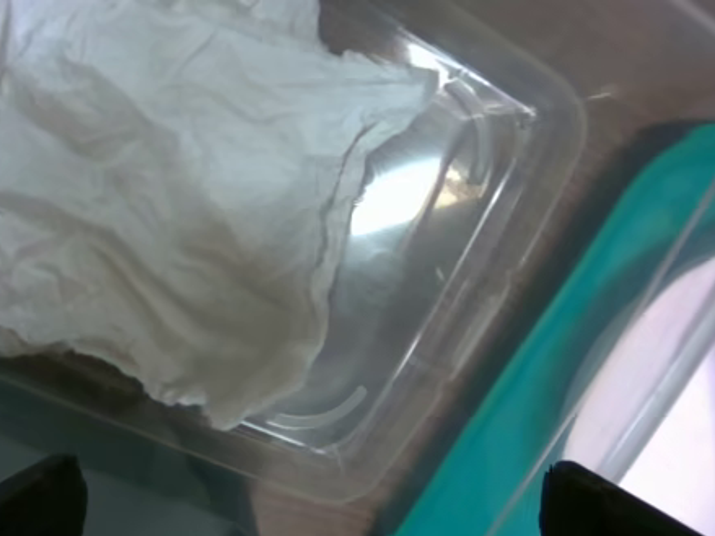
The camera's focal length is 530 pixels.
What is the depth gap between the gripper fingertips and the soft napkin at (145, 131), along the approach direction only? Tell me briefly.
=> 9.9 cm or so.
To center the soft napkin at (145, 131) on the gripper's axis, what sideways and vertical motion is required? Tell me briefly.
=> Shift 5.2 cm left and 4.6 cm up.
